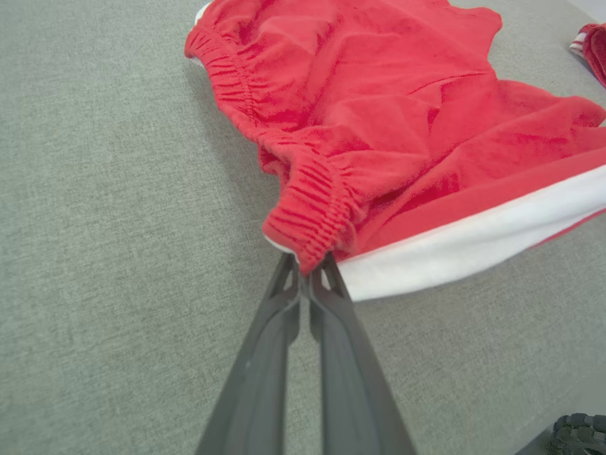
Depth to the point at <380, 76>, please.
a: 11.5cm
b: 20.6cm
b: 20.6cm
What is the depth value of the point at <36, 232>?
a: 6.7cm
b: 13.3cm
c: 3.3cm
b: 13.3cm
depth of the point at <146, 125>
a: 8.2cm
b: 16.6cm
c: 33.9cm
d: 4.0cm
b: 16.6cm
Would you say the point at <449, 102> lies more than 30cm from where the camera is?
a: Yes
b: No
b: No
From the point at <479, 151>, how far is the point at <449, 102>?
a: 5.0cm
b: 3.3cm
a: 5.0cm
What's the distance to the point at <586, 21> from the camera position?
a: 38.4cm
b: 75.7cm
a: 38.4cm
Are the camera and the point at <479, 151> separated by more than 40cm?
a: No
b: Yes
a: No
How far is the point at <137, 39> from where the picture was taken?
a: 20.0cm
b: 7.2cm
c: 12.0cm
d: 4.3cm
a: 20.0cm
